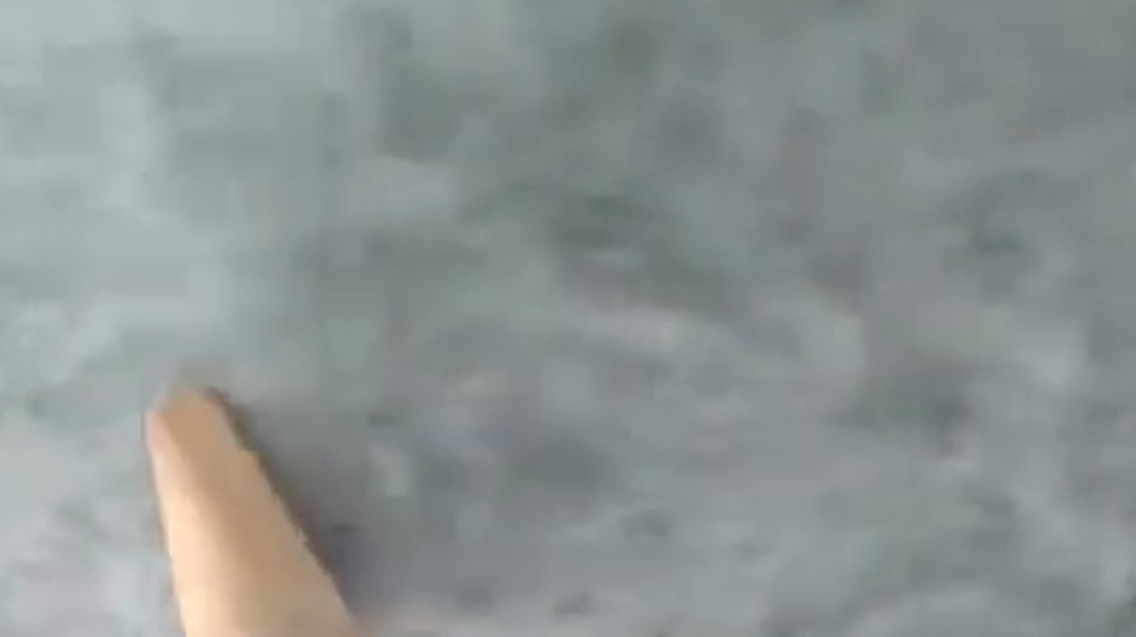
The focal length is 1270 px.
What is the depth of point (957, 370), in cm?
12.1
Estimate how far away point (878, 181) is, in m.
0.115
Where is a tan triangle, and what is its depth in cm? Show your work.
Pixel: (249, 587)
Endpoints: (179, 604), (299, 530)
Size in pixels = sqrt((299 - 179)^2 + (604 - 530)^2) = 141 px
Real size ≈ 1.5 cm
Depth = focal length * real size / size in pixels = 1270 * 1.5 / 141 = 13.5 cm
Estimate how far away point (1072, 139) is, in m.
0.113
